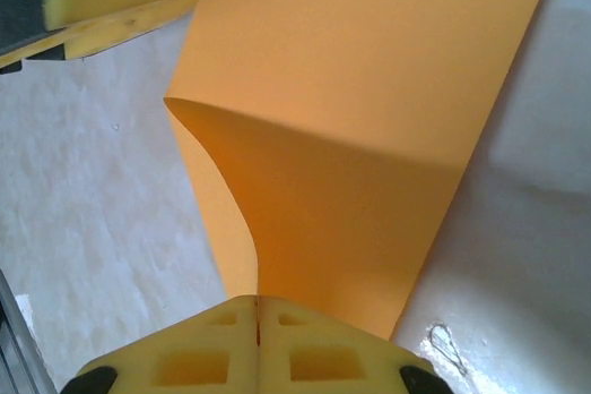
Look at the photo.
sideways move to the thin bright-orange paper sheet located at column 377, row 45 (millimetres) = right by 35
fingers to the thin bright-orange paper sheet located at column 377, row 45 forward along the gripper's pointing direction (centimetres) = 5.6
